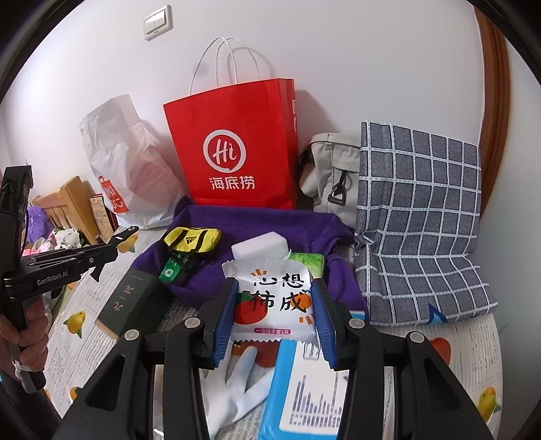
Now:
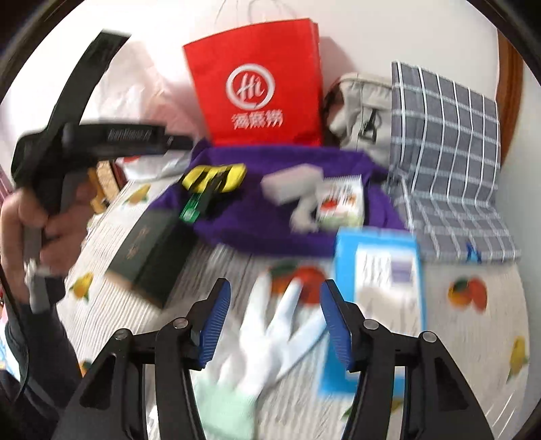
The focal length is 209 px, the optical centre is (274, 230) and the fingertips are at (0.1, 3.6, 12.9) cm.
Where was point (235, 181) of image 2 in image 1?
[210, 244]
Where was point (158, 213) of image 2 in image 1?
[141, 270]
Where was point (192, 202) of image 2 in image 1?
[172, 261]
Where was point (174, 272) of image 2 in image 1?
[154, 325]
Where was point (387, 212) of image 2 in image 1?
[345, 280]
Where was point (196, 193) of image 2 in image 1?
[176, 252]
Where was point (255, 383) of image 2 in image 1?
[215, 422]
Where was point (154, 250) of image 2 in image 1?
[137, 306]
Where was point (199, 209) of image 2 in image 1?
[177, 269]
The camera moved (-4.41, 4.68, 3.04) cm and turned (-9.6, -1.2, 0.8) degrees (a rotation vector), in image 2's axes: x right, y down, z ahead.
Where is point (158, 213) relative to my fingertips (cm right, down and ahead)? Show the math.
In image 1: (141, 270)
Lens distortion: too large to triangulate
Depth by eye ≈ 25.4 cm
Right of the camera ≈ -16.0 cm
Down from the camera ≈ -2.4 cm
Offset = (right, down, depth) - fingertips = (-16.0, -2.4, 25.4) - (0.1, 3.6, 12.9) = (-16.1, -6.0, 12.5) cm
If I closed now, would that point be between the fingertips? no
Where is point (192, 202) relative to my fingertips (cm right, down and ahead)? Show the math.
In image 1: (172, 261)
Lens distortion: too large to triangulate
Depth by eye ≈ 33.1 cm
Right of the camera ≈ -13.8 cm
Down from the camera ≈ -4.7 cm
Offset = (right, down, depth) - fingertips = (-13.8, -4.7, 33.1) - (0.1, 3.6, 12.9) = (-13.9, -8.3, 20.2) cm
If I closed now, would that point be between the fingertips? no
